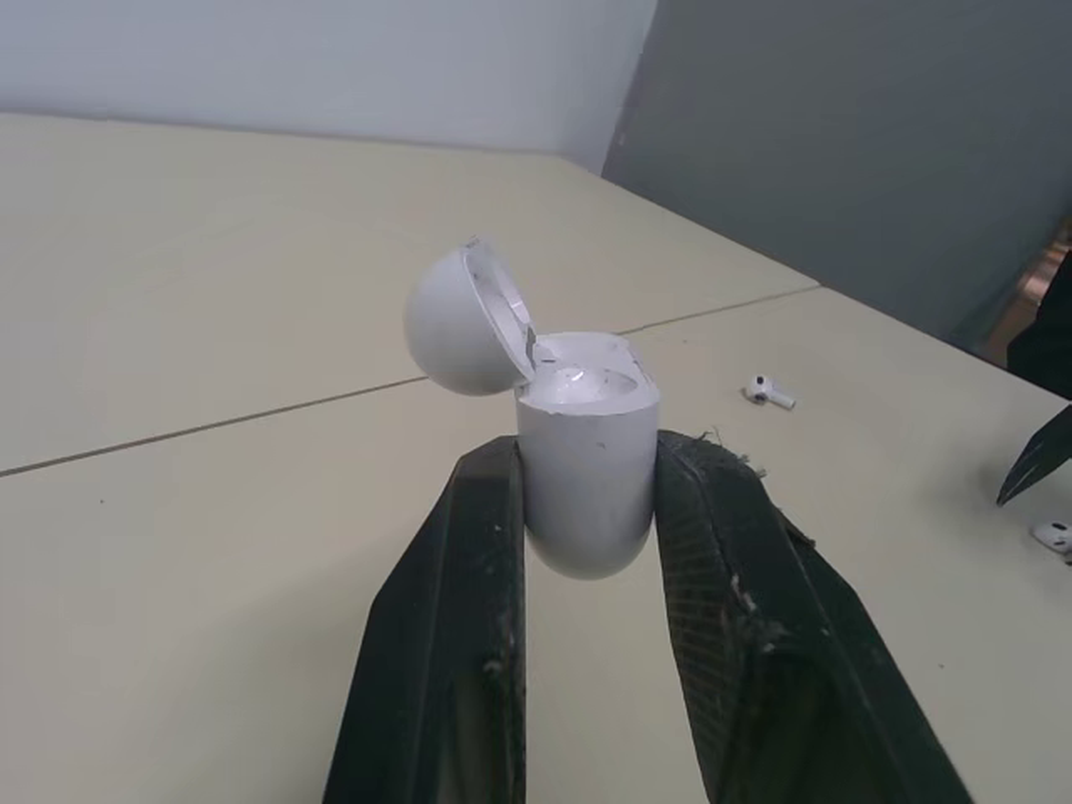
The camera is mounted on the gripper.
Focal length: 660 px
[request] Would shifting the lid a little to the left in the picture bring it closer to the earbud at 761,392 there?
[reply] No.
[request] Which side of the earbud at 761,392, right or left in the image, would need padding to protect it from a sideways knock against the lid?
[reply] Left.
[request] Which of the lid or the earbud at 761,392 could the wrist camera touch with a longer straight move?
[reply] The earbud.
[request] If an ultrasonic sensor beside the lens pinged both, which echo would return first: the lid or the earbud at 761,392?
[reply] The lid.
